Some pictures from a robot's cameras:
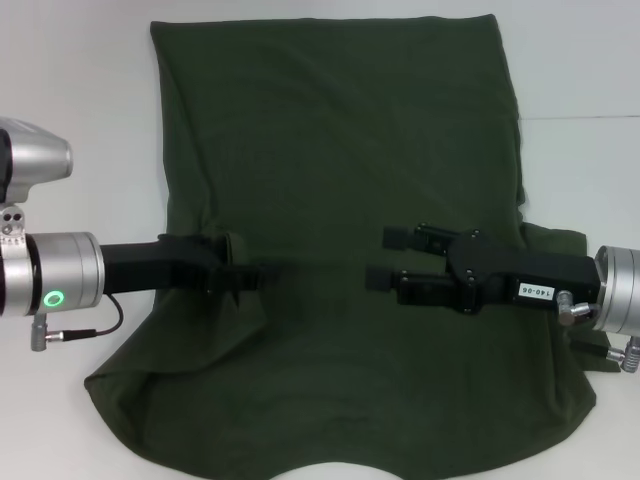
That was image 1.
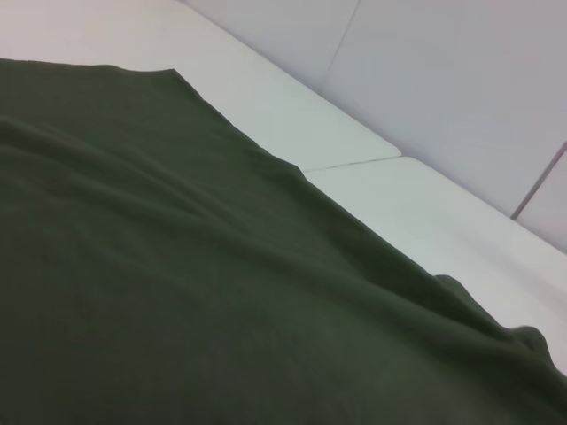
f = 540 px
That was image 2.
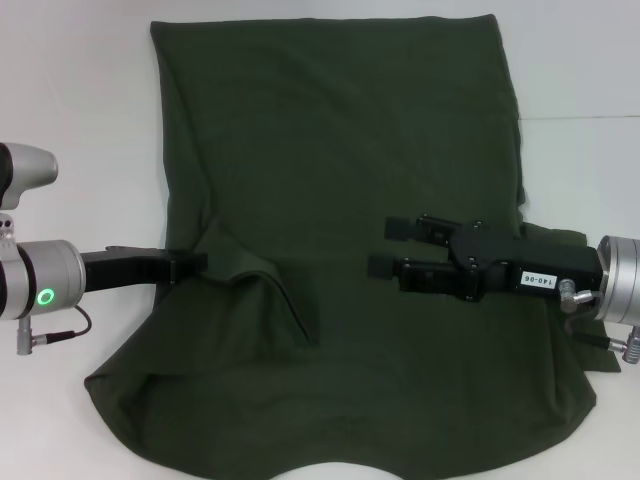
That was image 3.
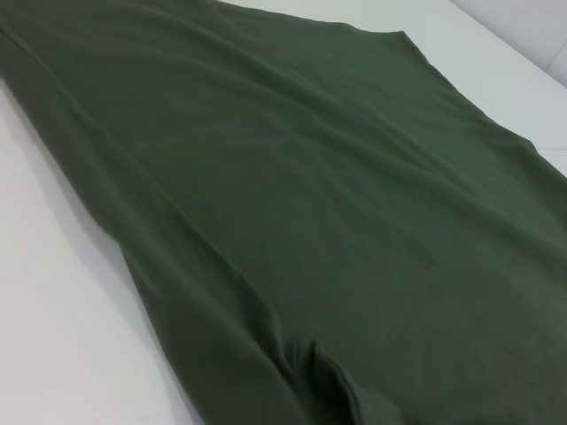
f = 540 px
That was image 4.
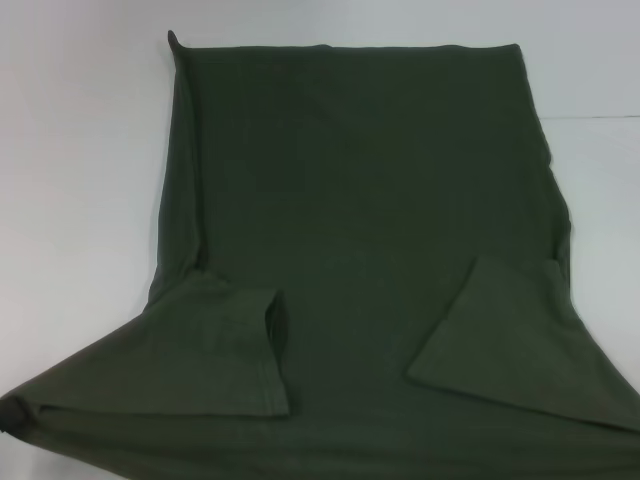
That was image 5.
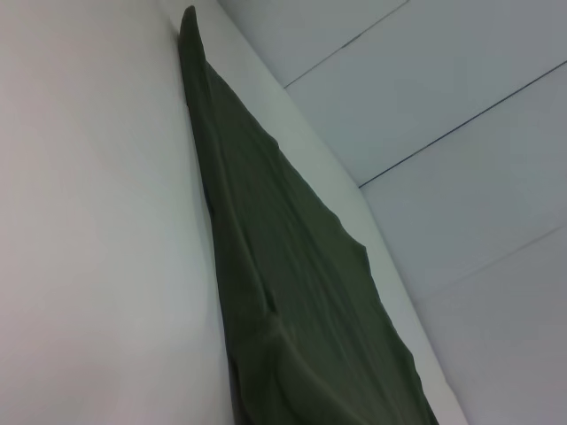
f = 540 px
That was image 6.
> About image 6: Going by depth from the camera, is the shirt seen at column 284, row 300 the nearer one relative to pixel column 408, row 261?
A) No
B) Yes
B)
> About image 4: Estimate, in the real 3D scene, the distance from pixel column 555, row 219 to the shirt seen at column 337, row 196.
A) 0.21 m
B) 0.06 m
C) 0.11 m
A)
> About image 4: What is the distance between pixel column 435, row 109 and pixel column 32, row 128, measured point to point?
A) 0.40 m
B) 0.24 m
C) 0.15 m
A)
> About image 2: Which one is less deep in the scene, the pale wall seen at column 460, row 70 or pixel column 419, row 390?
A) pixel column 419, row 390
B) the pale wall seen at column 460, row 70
A)
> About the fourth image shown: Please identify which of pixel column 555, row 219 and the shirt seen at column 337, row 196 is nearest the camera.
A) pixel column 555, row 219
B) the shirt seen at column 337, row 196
B)
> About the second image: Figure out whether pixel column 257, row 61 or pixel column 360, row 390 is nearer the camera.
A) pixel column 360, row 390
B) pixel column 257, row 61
A)
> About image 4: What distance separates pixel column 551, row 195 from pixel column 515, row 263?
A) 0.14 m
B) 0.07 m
A)
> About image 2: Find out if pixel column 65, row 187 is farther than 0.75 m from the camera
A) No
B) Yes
A)
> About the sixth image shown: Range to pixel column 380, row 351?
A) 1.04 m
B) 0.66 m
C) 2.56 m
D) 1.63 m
B)
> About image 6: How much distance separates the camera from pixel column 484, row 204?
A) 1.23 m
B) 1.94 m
A)
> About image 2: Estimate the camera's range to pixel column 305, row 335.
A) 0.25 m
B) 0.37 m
B)
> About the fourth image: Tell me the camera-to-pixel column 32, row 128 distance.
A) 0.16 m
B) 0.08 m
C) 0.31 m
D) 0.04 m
C)
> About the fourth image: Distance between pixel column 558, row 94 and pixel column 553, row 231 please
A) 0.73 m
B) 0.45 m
B)
